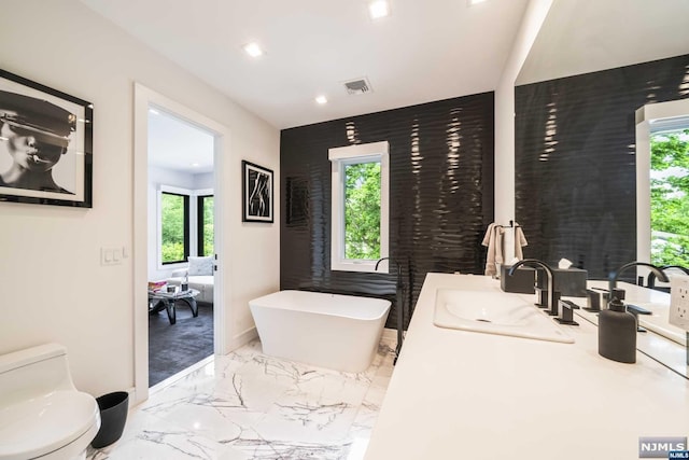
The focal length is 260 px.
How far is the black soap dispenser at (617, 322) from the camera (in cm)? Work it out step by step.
Endpoints: (615, 290), (614, 361)
Actual size ≈ 19.7 cm
Size in pixels = √((615 − 614)² + (361 − 290)²) = 71 px
Depth = focal length × actual size ÷ size in pixels = 260 × 19.7 ÷ 71 = 72.1 cm
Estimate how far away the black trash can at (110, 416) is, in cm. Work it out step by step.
Endpoints: (113, 392), (106, 446)
Actual size ≈ 32.8 cm
Size in pixels = √((113 − 106)² + (446 − 392)²) = 54 px
Depth = focal length × actual size ÷ size in pixels = 260 × 32.8 ÷ 54 = 157.9 cm
